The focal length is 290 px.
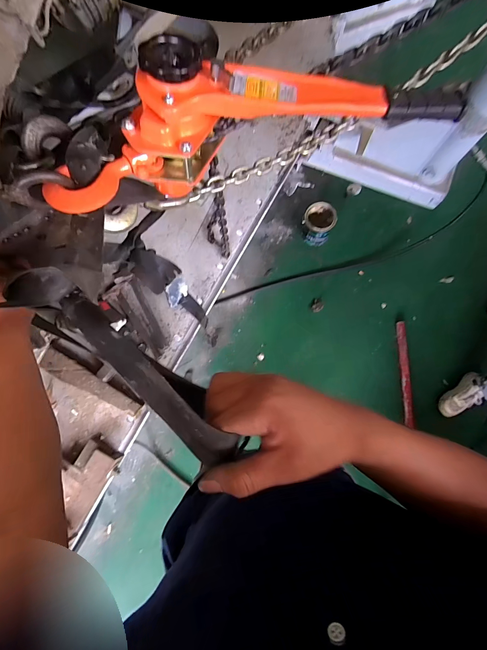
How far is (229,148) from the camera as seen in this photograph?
3.751 ft

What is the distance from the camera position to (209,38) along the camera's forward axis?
54.51 inches

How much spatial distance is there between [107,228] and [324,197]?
1501 mm

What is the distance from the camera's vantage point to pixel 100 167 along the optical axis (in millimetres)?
406

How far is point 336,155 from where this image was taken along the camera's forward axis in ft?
4.174

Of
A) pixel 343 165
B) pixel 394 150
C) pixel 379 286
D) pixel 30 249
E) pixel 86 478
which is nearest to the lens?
pixel 30 249

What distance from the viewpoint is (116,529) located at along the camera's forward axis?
4.413 feet

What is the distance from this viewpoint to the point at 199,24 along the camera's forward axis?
1316 millimetres

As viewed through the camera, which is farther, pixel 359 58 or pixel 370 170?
pixel 370 170

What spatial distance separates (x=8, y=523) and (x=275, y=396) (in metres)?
0.280

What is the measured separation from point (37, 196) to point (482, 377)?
5.492ft

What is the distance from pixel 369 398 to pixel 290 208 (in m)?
1.098

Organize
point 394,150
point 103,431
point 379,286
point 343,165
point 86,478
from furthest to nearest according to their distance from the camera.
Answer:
point 379,286
point 343,165
point 394,150
point 103,431
point 86,478

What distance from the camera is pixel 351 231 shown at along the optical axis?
1.658m

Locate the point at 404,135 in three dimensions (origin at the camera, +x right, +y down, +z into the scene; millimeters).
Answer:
(619, -725, 1115)

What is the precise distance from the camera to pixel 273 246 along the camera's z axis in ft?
5.302

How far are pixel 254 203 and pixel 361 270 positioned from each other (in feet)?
2.581

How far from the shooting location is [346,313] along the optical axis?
1.484 m

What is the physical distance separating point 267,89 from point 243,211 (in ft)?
2.288

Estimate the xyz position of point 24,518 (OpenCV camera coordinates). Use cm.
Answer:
(-21.1, 18.6, 28.0)

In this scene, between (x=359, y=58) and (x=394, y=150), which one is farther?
(x=394, y=150)

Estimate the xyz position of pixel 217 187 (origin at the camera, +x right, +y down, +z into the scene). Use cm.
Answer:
(-5.5, -29.5, 62.4)

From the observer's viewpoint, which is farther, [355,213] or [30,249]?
[355,213]
